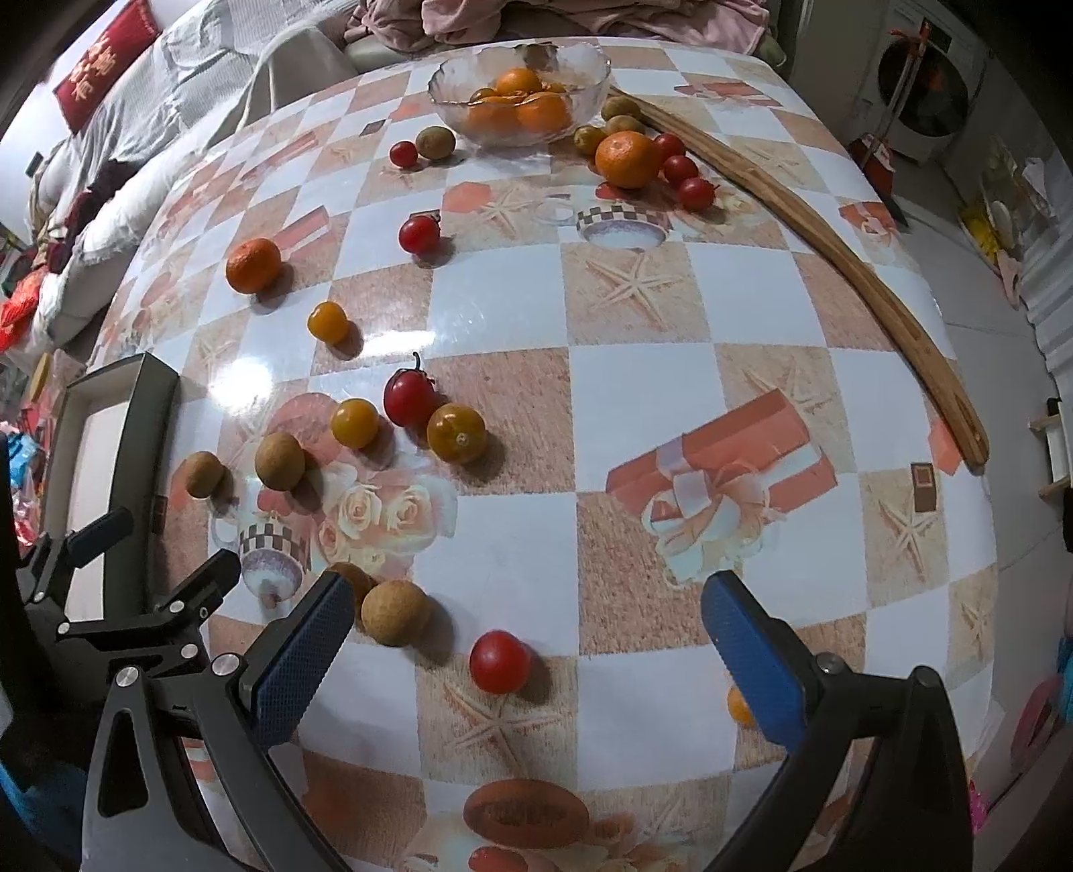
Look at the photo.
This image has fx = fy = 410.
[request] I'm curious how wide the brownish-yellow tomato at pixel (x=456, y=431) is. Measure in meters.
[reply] about 0.023m
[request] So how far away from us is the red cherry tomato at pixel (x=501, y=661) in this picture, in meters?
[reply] about 0.130m
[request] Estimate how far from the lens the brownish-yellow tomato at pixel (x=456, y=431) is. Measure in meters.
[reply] about 0.153m
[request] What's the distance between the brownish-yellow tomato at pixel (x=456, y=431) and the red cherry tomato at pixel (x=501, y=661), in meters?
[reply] about 0.085m
